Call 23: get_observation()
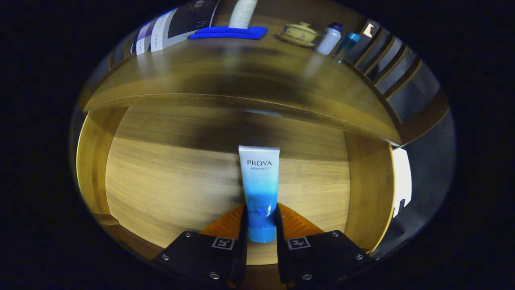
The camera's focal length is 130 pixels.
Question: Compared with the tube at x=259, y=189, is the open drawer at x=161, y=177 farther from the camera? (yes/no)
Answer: yes

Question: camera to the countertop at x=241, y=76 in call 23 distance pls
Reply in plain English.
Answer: The scene depth at the countertop at x=241, y=76 in call 23 is 3.6 inches.

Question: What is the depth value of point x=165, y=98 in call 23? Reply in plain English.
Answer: Point x=165, y=98 in call 23 appears at a camera distance of 2.9 inches.

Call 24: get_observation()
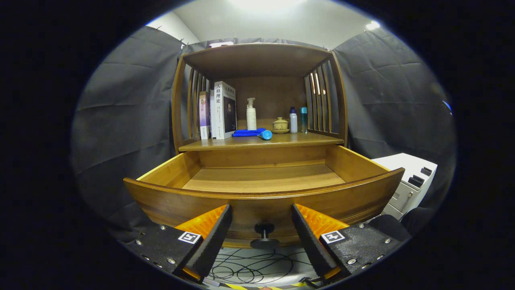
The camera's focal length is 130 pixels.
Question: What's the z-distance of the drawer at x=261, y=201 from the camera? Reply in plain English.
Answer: Measured from the camera, the drawer at x=261, y=201 is 5.6 inches away.

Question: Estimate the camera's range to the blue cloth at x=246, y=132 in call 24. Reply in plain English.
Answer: The distance from the camera to the blue cloth at x=246, y=132 in call 24 is 21.7 inches.

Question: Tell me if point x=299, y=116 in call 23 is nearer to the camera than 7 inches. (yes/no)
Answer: yes

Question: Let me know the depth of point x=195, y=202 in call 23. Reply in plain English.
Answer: The z-distance from the camera to point x=195, y=202 in call 23 is 6.1 inches.

